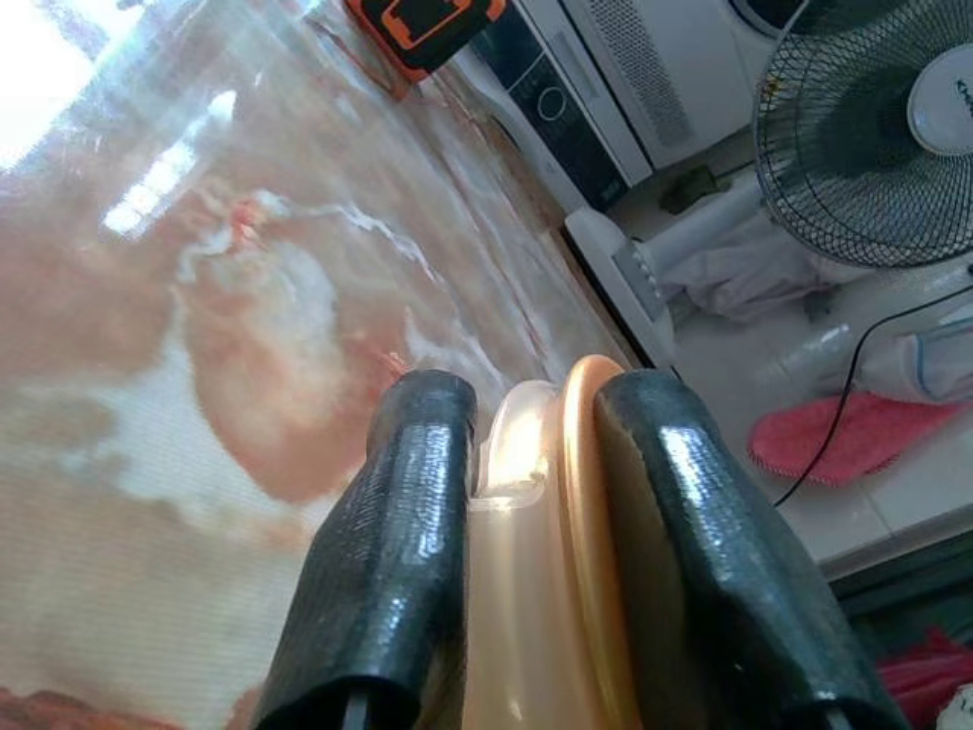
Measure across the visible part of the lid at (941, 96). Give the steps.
Physical size: about 8.3 cm
Opposite edges: (941, 55), (941, 154)
Size in the image = 154 - 55 = 99 px
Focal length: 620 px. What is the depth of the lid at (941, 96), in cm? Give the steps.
Distance from the camera = focal length * physical size / size in the image = 620 * 8.3 / 99 = 52.0 cm
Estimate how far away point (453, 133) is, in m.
0.47
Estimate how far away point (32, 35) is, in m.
0.15
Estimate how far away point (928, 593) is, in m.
0.77
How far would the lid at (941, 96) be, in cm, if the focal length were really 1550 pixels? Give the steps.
Distance from the camera = focal length * physical size / size in the image = 1550 * 8.3 / 99 = 129.9 cm
